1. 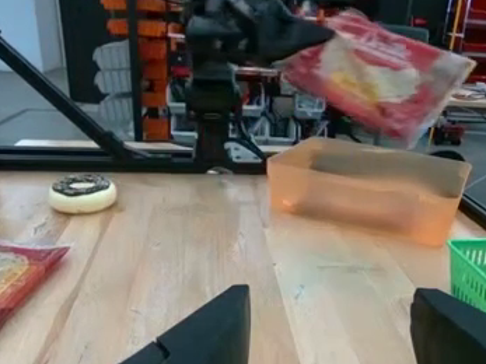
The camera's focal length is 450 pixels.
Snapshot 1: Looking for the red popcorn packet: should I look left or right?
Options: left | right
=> right
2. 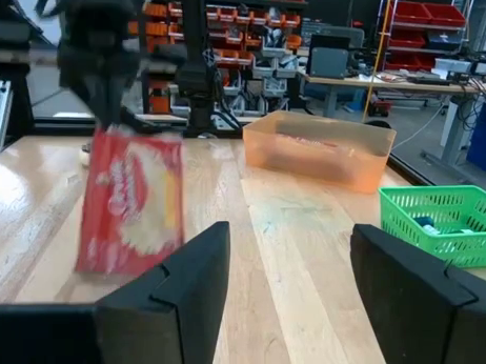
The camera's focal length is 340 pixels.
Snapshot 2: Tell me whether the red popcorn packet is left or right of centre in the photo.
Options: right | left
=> left
